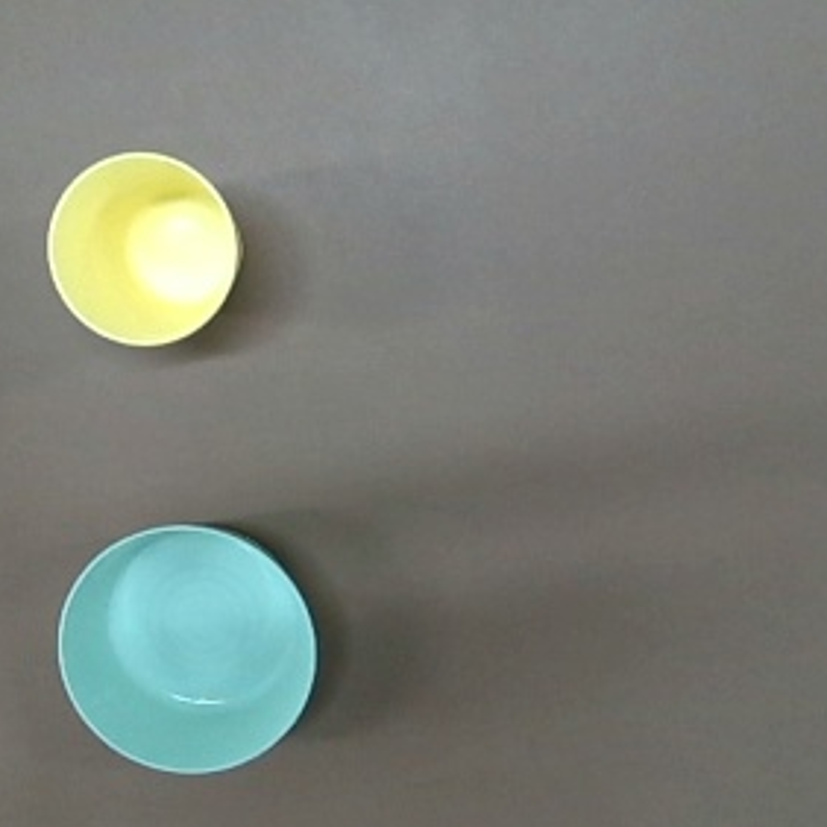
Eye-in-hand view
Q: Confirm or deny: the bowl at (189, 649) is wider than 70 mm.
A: yes
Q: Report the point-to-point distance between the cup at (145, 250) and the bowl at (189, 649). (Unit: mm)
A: I'd say 199 mm.
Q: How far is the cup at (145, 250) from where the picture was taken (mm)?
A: Roughly 525 mm from the viewpoint.
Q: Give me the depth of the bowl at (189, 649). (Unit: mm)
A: About 571 mm from the camera.
